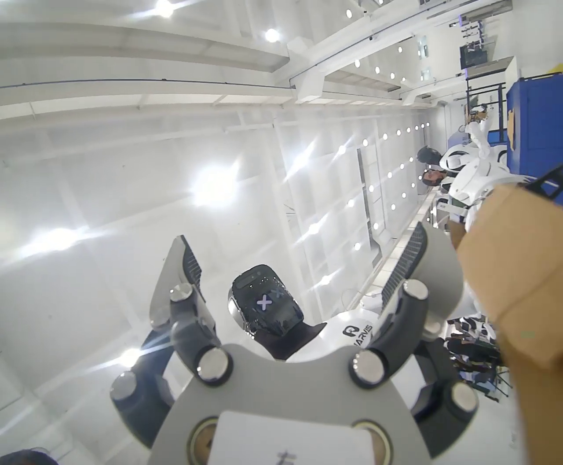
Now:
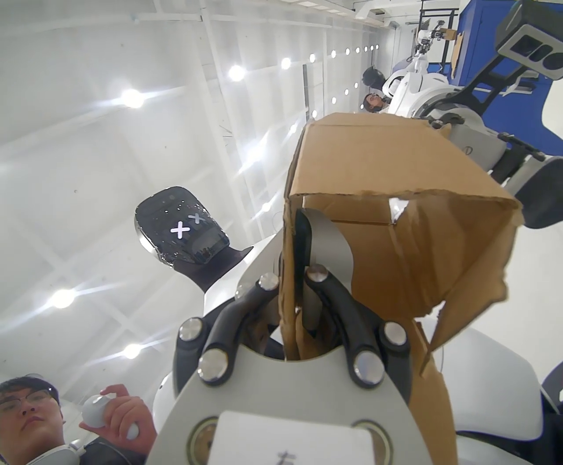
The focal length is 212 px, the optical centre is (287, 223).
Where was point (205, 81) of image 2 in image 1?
[273, 171]
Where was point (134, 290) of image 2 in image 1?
hidden
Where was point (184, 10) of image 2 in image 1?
[259, 122]
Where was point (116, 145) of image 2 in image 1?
[201, 223]
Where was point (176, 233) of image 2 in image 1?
[260, 305]
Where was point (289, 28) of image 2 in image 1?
[342, 123]
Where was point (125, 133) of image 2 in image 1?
[208, 213]
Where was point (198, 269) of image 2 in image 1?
[276, 340]
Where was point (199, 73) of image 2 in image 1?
[268, 165]
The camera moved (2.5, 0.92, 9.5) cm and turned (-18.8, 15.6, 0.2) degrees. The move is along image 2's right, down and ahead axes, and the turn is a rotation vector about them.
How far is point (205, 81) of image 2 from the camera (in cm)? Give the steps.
In image 1: (273, 171)
Lens distortion: too large to triangulate
Depth ≈ 354.2 cm
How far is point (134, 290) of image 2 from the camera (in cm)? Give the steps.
In image 1: hidden, so can't triangulate
Depth ≈ 335.8 cm
